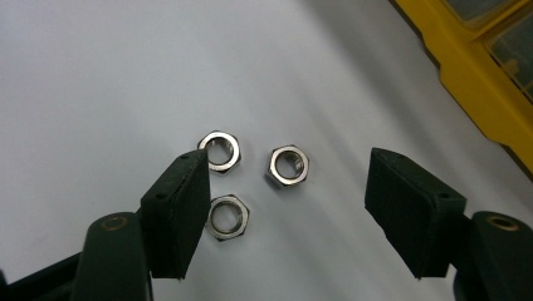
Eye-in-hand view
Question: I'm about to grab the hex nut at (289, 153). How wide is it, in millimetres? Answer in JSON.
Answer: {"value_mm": 21}

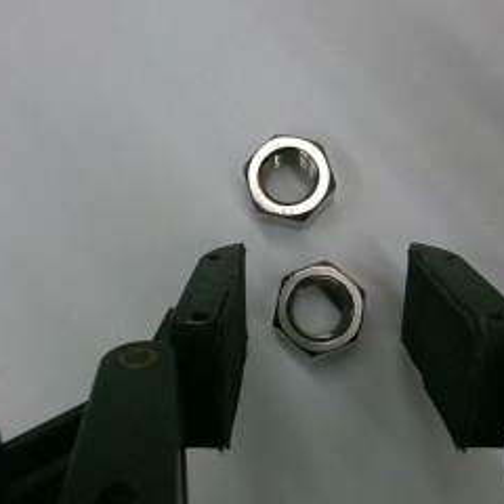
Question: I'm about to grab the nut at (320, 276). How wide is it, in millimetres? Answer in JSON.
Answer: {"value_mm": 23}

